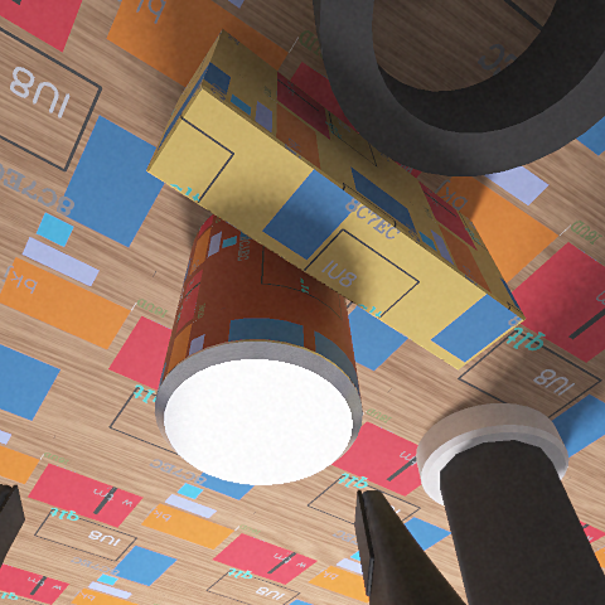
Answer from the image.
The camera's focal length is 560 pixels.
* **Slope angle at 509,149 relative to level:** 0°
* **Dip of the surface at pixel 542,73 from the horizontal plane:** 90°
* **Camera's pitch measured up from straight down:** 37°
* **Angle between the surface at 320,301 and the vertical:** 0°
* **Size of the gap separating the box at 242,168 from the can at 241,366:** 7 mm
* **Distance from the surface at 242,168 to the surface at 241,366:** 62 mm
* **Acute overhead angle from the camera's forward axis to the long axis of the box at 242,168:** 49°
